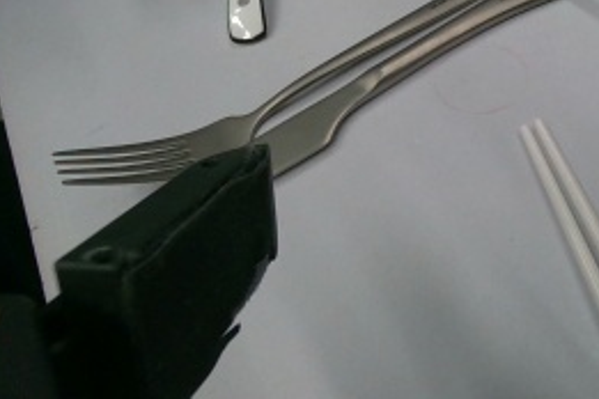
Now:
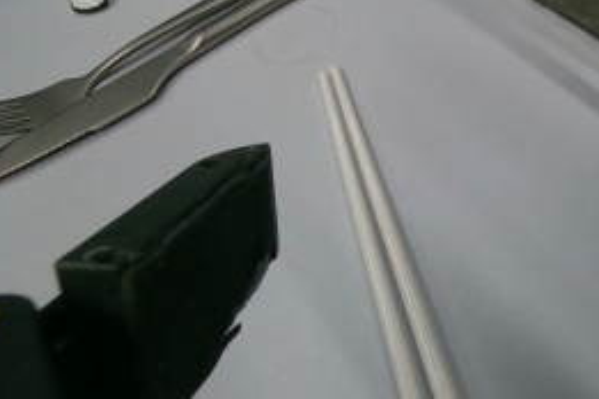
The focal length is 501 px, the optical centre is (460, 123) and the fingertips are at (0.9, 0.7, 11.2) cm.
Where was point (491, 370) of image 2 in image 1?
out of view
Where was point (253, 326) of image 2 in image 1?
out of view
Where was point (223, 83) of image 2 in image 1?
[406, 131]
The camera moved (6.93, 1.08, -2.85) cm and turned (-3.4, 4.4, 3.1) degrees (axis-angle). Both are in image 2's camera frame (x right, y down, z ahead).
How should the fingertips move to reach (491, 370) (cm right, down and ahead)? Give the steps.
Same point in image 1: out of view, so can't triangulate
Depth: about 14.7 cm
Right of the camera = (x - centre x) * depth / focal length = (491 - 460) * 14.7 / 501 = 0.9 cm
Down from the camera = (y - centre y) * depth / focal length = (370 - 123) * 14.7 / 501 = 7.2 cm
From the fingertips = (right, down, depth) - fingertips = (0.9, 7.2, 14.7) - (0.9, 0.7, 11.2) = (0.0, 6.5, 3.5) cm
Would closing now pinch that exact spot? no
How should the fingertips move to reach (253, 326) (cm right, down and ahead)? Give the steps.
Same point in image 1: out of view, so can't triangulate
Depth: about 15.9 cm
Right of the camera = (x - centre x) * depth / focal length = (253 - 460) * 15.9 / 501 = -6.6 cm
Down from the camera = (y - centre y) * depth / focal length = (326 - 123) * 15.9 / 501 = 6.4 cm
From the fingertips = (right, down, depth) - fingertips = (-6.6, 6.4, 15.9) - (0.9, 0.7, 11.2) = (-7.5, 5.7, 4.7) cm
Would closing now pinch that exact spot? no
